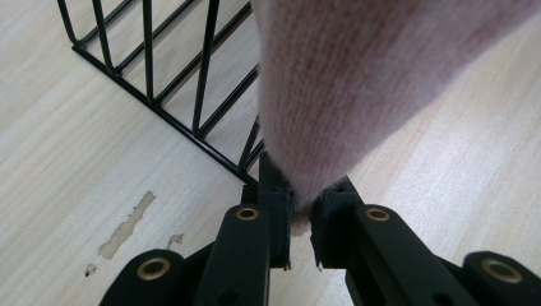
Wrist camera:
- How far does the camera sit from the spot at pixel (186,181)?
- 5.9 in
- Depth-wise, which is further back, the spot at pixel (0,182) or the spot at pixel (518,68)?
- The spot at pixel (518,68)
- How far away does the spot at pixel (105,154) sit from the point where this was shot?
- 6.0 in
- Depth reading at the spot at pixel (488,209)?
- 5.9 in
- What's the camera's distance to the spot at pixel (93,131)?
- 6.2 in
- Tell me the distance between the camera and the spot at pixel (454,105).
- 6.5 in
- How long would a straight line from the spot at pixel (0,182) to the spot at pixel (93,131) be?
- 2.1 in
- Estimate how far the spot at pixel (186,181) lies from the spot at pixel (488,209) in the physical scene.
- 6.5 in
